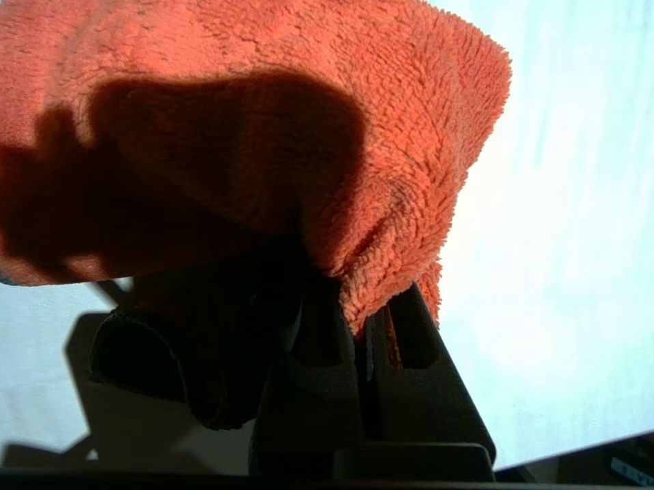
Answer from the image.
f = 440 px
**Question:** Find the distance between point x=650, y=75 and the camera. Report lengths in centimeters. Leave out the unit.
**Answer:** 16.9

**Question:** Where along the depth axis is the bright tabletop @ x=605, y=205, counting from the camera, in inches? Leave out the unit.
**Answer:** 6.9

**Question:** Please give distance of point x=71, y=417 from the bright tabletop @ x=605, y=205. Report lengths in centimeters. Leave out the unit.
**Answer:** 20.4

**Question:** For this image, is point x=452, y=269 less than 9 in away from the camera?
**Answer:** yes

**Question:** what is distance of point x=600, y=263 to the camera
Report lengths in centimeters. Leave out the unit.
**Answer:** 17.8

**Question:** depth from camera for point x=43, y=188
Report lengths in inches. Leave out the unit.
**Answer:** 4.4

